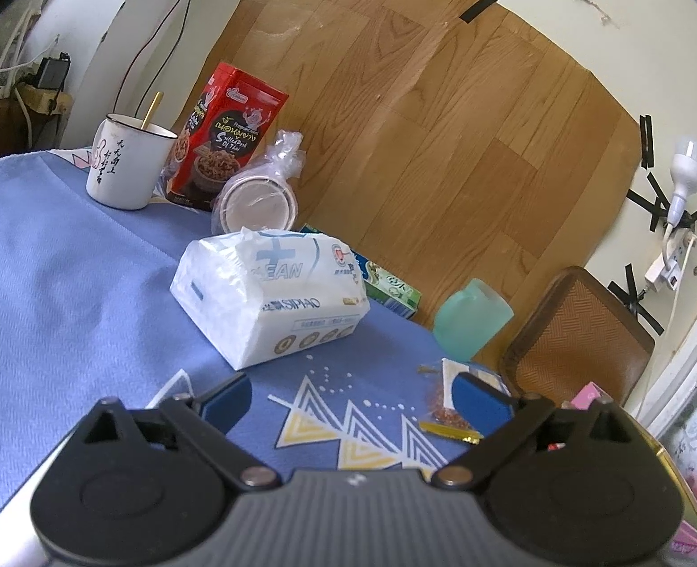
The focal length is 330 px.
- depth reading for the point at (479, 331) (millimeters): 423
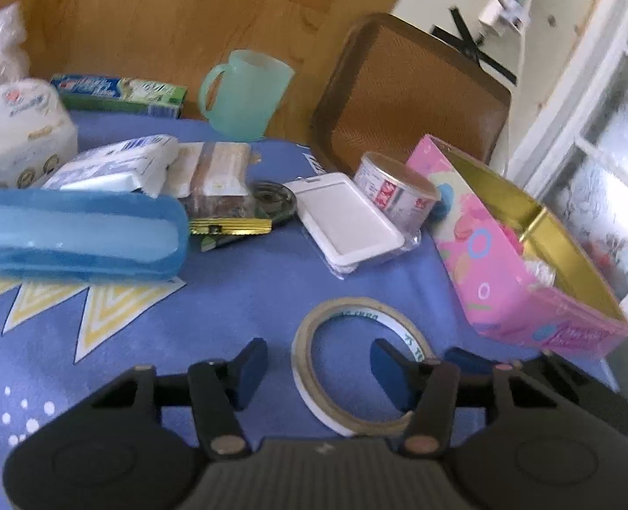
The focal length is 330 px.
- depth reading for the point at (549, 50) (millimeters): 434
